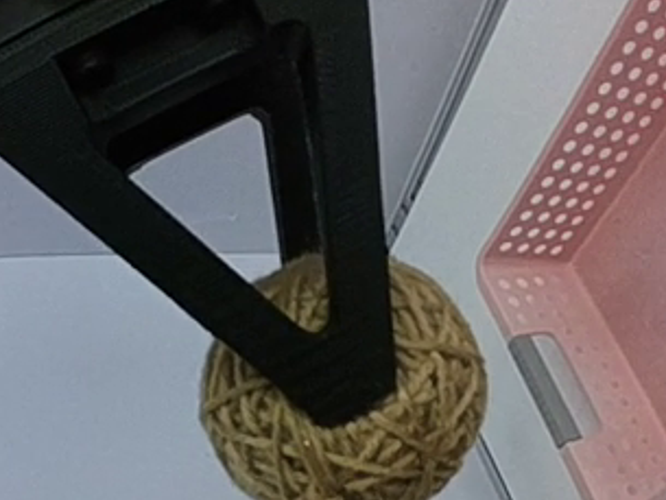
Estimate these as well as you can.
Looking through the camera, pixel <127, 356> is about 626 millimetres away.
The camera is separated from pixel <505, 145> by 612 millimetres.
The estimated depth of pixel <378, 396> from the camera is 125 millimetres.
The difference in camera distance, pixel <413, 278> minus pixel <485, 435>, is -490 millimetres.
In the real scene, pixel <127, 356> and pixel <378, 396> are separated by 539 millimetres, point to point.
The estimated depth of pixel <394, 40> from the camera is 648 millimetres.
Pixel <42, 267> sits 671 millimetres from the camera.
